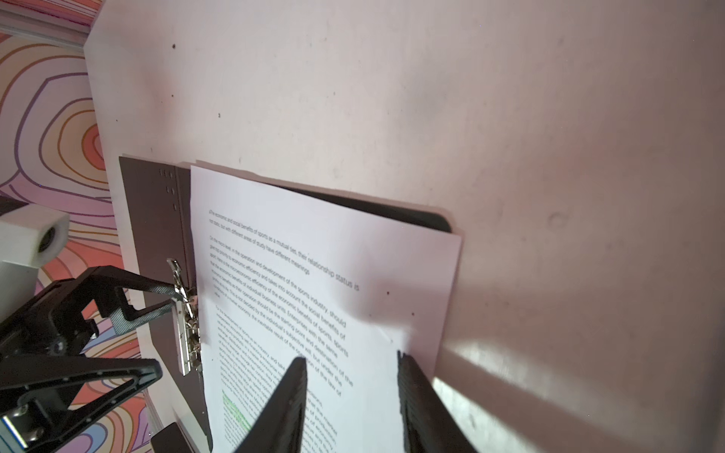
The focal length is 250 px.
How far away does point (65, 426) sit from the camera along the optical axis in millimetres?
165

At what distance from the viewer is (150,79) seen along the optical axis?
0.810 feet

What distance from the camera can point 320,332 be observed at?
13.2cm

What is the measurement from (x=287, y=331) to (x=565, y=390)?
12.9cm

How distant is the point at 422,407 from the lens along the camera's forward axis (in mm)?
67

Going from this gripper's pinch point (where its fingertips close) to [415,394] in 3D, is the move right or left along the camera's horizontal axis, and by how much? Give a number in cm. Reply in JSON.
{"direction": "right", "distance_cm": 2.0}

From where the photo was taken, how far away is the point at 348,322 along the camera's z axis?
11.7 cm

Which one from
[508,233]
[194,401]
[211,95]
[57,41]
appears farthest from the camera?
[57,41]

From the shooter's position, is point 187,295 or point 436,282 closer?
point 436,282

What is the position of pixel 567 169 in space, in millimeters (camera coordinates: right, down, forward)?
(53, -13, 62)

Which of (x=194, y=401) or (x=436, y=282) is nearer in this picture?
(x=436, y=282)

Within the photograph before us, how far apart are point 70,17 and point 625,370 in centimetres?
76.1

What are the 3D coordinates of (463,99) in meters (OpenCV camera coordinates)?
(0.033, -0.034, 0.074)

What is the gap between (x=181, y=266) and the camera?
267 millimetres

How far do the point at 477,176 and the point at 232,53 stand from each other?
15.0cm

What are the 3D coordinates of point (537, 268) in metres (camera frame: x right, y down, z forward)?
(0.051, 0.011, 0.069)

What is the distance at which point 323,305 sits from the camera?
0.415 ft

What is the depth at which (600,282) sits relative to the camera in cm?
6.1

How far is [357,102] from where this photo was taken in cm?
9.7

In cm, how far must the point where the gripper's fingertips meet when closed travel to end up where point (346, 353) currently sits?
2.8

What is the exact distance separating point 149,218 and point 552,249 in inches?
15.80

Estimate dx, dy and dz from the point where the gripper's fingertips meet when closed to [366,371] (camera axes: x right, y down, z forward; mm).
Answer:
(9, 11, 20)

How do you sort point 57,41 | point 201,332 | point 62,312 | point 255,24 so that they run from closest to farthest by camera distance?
1. point 255,24
2. point 62,312
3. point 201,332
4. point 57,41

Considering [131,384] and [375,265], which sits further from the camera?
[131,384]

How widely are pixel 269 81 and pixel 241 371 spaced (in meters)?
0.200

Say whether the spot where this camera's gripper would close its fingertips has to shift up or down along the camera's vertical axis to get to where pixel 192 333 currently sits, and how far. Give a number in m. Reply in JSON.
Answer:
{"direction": "down", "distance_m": 0.045}

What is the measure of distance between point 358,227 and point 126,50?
1.183 feet
